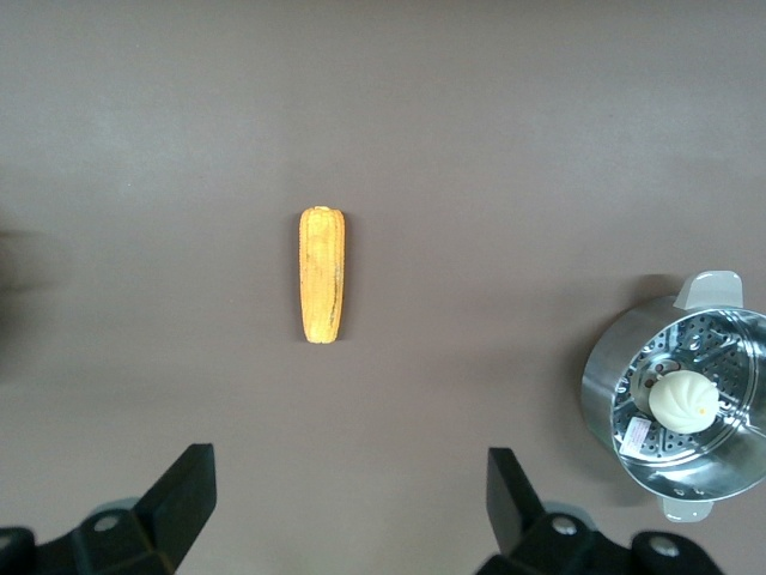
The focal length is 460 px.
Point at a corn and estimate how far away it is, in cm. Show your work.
Pixel: (321, 276)
Endpoints: (321, 206), (321, 343)
Span in the image = 343 - 206 = 137 px
Physical span ≈ 15.4 cm
Distance = focal length * physical span / span in the image = 460 * 15.4 / 137 = 51.7 cm
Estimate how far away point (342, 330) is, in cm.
57.1
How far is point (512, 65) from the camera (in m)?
0.523
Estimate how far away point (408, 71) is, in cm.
51.8
